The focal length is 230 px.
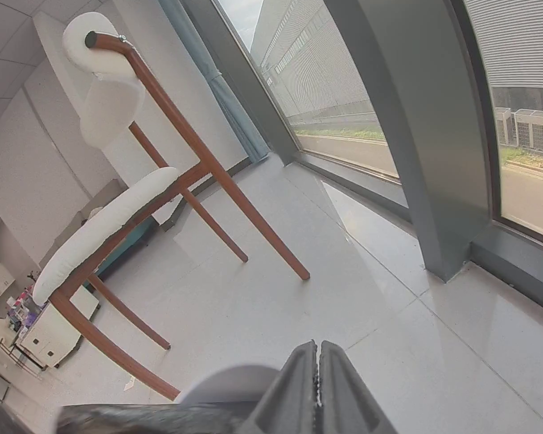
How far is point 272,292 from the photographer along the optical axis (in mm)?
652

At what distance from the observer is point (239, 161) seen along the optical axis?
8.384 ft

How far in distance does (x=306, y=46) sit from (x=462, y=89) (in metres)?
0.652

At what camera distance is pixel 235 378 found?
21.5 cm

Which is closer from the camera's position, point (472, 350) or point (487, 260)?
point (472, 350)

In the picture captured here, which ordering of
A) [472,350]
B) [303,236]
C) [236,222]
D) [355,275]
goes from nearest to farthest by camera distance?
[472,350], [355,275], [303,236], [236,222]

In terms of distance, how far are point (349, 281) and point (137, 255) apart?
2.484m

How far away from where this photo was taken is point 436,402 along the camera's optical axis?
0.218 meters

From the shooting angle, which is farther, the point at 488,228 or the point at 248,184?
the point at 248,184

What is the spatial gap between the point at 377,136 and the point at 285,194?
65.4 centimetres

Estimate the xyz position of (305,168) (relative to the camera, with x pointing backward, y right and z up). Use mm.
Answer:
(-1408, 205, 303)

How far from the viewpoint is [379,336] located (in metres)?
0.363

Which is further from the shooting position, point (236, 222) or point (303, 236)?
point (236, 222)

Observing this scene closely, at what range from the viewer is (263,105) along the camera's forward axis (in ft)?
5.079

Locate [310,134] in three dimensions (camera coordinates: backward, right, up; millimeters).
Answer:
(-1244, 207, 461)

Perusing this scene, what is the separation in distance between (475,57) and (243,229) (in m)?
1.096

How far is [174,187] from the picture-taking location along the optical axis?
487 mm

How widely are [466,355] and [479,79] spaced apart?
422mm

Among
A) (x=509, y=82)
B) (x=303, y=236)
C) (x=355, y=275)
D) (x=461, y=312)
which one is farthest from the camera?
(x=303, y=236)

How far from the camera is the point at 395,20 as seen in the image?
0.187 metres

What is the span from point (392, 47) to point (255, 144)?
2.172m

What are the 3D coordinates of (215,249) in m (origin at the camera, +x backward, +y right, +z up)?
(-1.175, -0.289, -0.164)

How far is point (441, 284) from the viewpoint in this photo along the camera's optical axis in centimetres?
35.7
